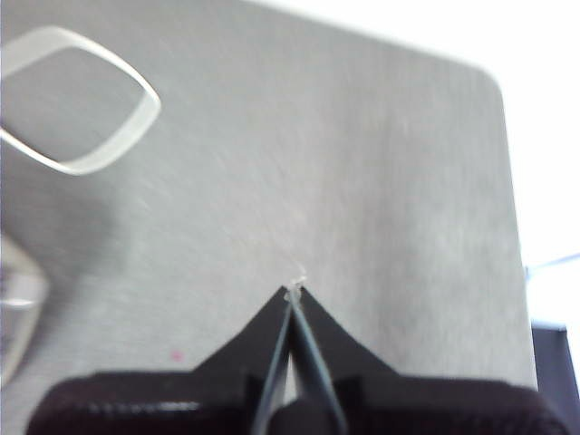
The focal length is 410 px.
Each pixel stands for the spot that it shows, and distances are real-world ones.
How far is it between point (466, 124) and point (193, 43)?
0.441 meters

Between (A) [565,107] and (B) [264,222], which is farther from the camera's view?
(A) [565,107]

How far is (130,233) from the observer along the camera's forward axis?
467 millimetres

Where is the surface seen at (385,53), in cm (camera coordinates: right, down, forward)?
(14.4, -26.4, 66.7)

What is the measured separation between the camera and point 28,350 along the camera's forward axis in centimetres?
40.3

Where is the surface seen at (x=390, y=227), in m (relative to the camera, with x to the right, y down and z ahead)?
(0.129, 0.015, 0.566)

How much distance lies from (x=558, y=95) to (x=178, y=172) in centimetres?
64.1

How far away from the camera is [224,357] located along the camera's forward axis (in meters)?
0.084

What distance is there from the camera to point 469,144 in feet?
2.157

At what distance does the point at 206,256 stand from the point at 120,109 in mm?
215

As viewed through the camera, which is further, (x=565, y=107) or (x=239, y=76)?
(x=565, y=107)

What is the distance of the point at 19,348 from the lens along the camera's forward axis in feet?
1.221

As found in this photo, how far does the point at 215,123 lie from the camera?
54.3 centimetres

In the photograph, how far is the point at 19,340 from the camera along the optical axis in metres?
0.367

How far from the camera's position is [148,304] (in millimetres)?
447

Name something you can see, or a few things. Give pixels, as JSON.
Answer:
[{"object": "clear looped band", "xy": [78, 101]}]

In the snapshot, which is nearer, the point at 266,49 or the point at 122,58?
the point at 122,58

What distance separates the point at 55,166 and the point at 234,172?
0.201m
